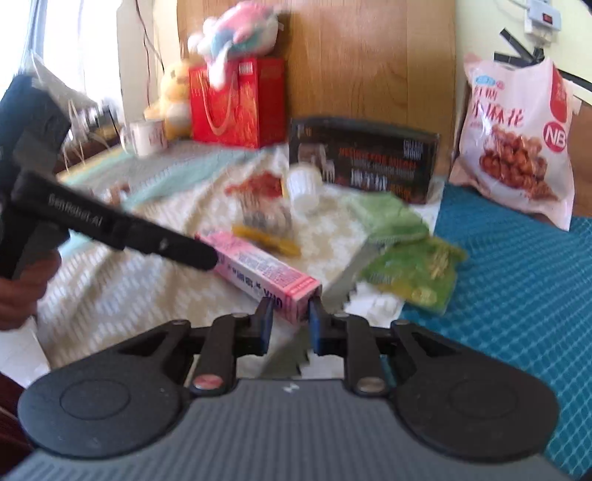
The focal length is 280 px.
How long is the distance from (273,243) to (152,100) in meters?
0.88

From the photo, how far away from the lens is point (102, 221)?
0.11m

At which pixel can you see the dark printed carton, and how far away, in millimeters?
(363,158), 329 millimeters

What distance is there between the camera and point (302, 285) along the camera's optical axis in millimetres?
136

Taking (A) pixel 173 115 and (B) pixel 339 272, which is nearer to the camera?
(B) pixel 339 272

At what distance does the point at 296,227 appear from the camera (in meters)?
0.27

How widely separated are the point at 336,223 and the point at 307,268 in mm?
78

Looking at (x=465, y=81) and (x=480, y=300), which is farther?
(x=465, y=81)

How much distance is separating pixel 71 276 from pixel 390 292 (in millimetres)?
288

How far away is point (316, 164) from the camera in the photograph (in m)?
0.37

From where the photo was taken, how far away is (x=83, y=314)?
0.566 feet

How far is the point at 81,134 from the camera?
2.277ft

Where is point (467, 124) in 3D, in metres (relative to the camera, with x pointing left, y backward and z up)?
(-0.281, -0.342, 0.181)

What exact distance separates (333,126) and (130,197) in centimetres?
30.1

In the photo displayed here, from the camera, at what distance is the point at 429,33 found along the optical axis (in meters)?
0.33

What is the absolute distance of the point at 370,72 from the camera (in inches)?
17.10

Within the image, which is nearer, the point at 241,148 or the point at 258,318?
the point at 258,318

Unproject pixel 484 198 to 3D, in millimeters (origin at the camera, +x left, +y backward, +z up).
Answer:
(-279, -321, 58)
